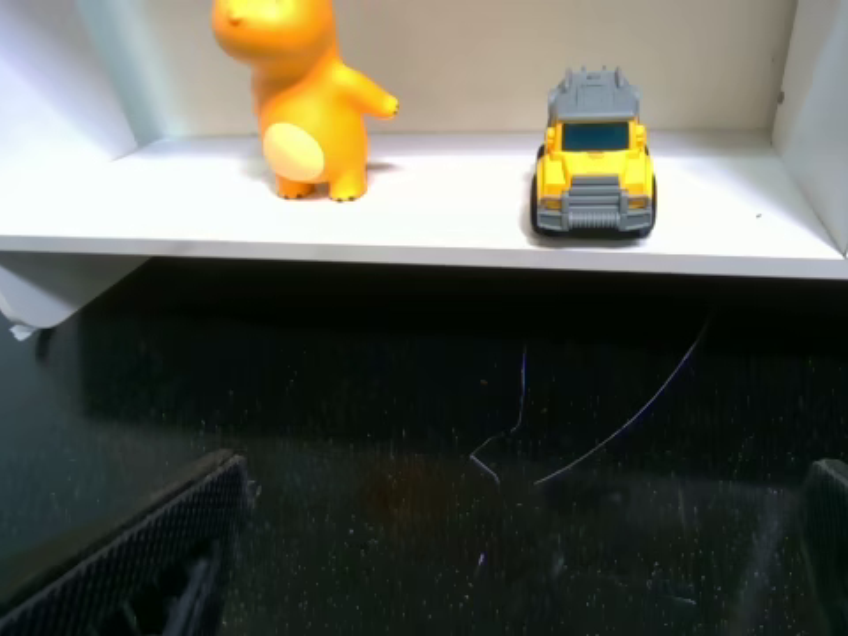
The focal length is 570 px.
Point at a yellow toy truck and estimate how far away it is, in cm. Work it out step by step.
Position in the image: (594, 196)
Opposite edges: (538, 151), (648, 153)
Size in pixels = √((648 - 538)² + (153 - 151)²) = 110 px
Actual size ≈ 5.3 cm
Distance from the camera = focal length · actual size / size in pixels = 570 · 5.3 / 110 = 27.5 cm
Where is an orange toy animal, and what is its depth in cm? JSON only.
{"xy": [315, 98], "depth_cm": 32.7}
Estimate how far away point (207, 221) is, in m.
0.355
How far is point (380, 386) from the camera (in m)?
0.354
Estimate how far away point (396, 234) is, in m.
0.320
